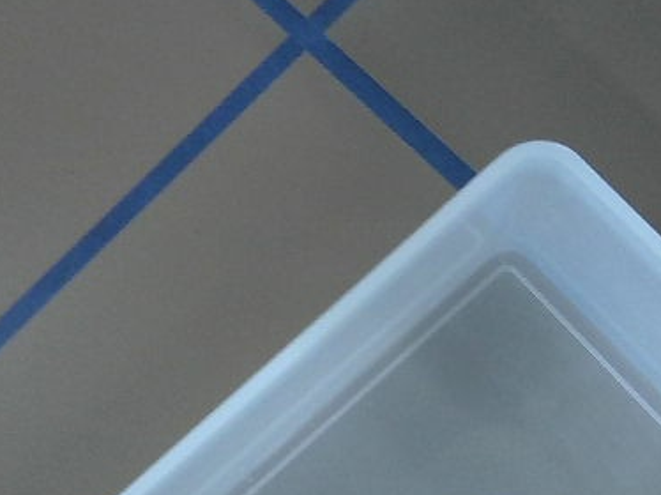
Input: I'm wondering how far the surface at (6, 94) is from the surface at (380, 39).
Output: approx. 16.0 centimeters
Input: How far back from the lens is the surface at (30, 299)?
Output: approx. 33.4 centimeters
Input: What distance is the surface at (589, 71) from the camera at?
Output: approx. 32.1 centimeters
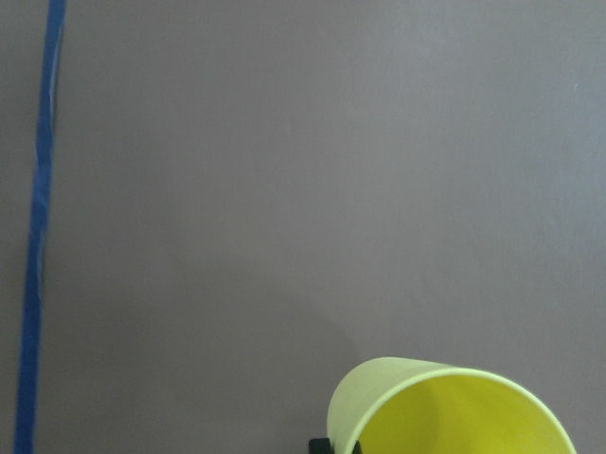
Input: I'm wondering how far the surface at (206, 78) is from the surface at (159, 183).
Output: approx. 7.5 centimeters
Input: How far back from the lens is the surface at (439, 218)?
Output: approx. 28.8 centimeters
Input: What distance is the surface at (439, 95) from the camera at?
Output: approx. 30.3 centimeters
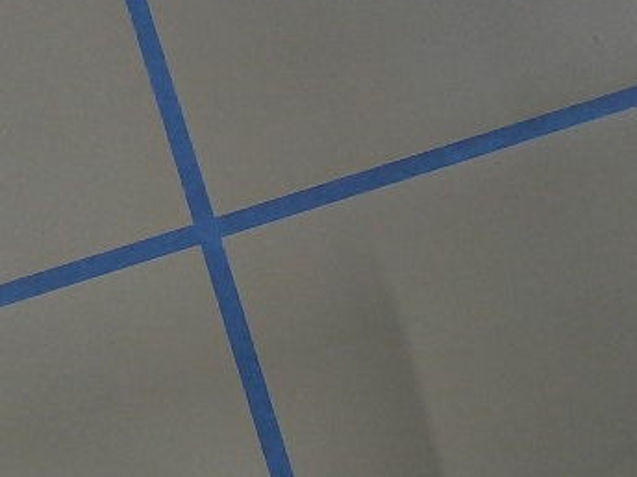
Input: I'm wondering how far the surface at (204, 137) is from the surface at (547, 13).
Output: approx. 17.5 centimeters
Input: How far back from the lens is the surface at (443, 342)?
Output: approx. 38.5 centimeters
Input: What distance is the surface at (550, 400) from the camera at?
Output: approx. 38.0 centimeters
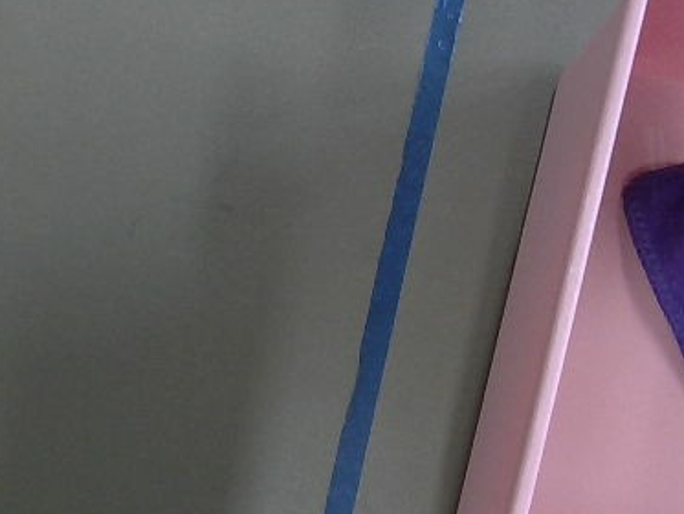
Input: I'm wondering how far the surface at (463, 333) is from the surface at (193, 2).
Output: approx. 15.2 centimeters
Input: How far back from the lens is the surface at (485, 112)?
Output: approx. 30.0 centimeters
Input: What distance is the surface at (193, 2) from the camera at?
Output: approx. 29.8 centimeters
